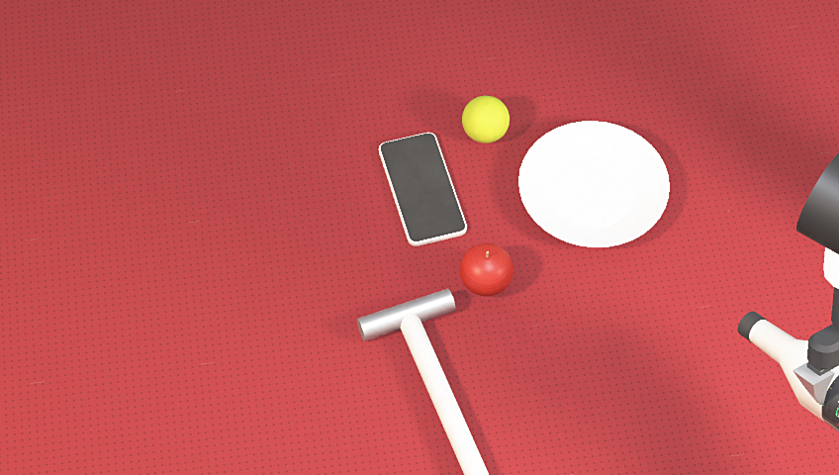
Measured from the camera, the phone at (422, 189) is 8.4 feet away.
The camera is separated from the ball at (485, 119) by 8.4 feet.
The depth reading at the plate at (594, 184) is 8.4 feet.
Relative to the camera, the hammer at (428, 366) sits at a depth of 7.9 feet.
